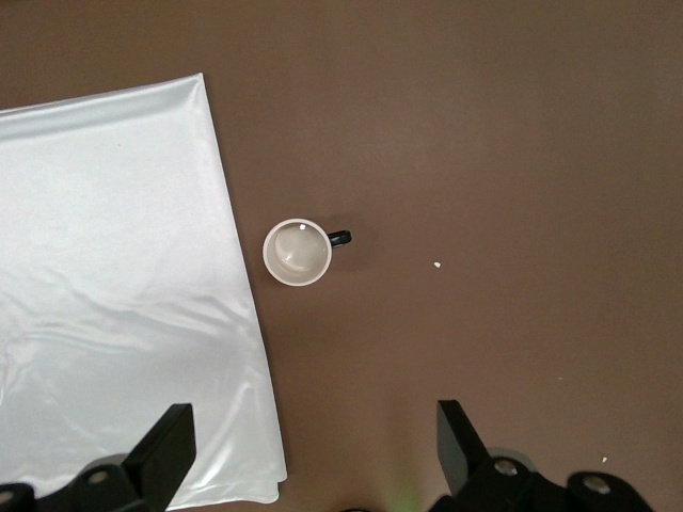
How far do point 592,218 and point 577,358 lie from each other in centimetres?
24.0

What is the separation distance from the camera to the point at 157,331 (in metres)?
0.671

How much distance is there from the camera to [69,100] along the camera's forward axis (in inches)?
24.27

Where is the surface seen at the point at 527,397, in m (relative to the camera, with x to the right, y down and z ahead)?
(0.318, 0.241, 0.709)

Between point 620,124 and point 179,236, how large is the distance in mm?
719

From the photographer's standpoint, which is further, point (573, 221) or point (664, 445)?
point (664, 445)

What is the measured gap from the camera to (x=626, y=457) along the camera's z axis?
731 mm

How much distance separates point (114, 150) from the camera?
0.629 m

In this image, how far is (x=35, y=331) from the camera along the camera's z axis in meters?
0.665

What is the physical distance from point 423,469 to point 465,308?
29.9cm

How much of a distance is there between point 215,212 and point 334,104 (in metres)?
0.251

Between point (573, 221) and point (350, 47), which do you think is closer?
point (350, 47)

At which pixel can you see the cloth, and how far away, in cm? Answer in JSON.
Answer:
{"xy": [117, 287], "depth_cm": 66.0}

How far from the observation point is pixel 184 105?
2.039 feet

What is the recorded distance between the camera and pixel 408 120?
63.8 cm

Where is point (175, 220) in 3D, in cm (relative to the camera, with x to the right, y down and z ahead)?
(-26.4, -5.9, 64.7)

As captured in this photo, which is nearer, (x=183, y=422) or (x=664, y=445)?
(x=183, y=422)

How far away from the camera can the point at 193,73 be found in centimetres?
61.9
